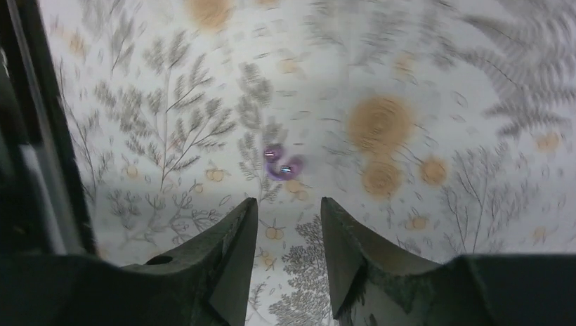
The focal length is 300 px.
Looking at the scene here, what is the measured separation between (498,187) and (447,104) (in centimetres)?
8.0

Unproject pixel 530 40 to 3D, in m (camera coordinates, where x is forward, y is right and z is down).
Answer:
(0.193, 0.156, -0.079)

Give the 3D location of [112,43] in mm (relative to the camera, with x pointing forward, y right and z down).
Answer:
(210, -121, -83)

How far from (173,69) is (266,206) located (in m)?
0.124

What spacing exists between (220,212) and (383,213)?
133 millimetres

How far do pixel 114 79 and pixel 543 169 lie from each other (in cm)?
32.1

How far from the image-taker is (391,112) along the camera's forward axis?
21.5cm

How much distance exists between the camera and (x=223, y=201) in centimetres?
24.8

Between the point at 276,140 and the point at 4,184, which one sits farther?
the point at 4,184

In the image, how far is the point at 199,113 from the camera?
0.732 feet

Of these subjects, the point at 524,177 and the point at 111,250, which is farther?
the point at 111,250

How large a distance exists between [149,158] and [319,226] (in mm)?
147

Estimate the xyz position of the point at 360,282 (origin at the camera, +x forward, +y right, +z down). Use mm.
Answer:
(66, 16, 26)

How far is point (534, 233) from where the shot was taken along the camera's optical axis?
24.0 centimetres

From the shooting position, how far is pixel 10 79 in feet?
0.726

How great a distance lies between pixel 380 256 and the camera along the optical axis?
0.076 m

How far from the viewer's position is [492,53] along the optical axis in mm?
197

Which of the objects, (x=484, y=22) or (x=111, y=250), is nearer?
(x=484, y=22)

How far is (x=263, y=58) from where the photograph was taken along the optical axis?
207 mm

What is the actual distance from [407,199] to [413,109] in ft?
0.234

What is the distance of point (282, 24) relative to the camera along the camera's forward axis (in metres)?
0.199

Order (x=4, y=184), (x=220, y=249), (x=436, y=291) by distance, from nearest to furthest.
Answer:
(x=436, y=291) → (x=220, y=249) → (x=4, y=184)

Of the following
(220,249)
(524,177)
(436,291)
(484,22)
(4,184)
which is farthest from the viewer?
(4,184)
